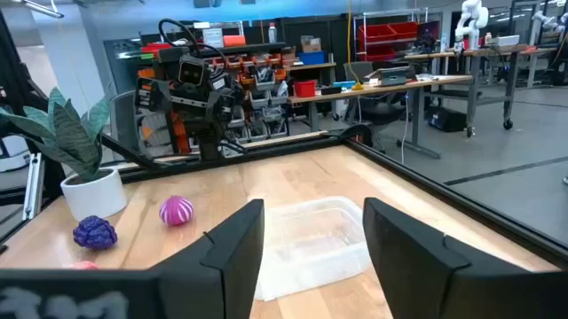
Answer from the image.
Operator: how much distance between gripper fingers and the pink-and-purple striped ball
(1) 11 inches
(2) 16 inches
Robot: (2)
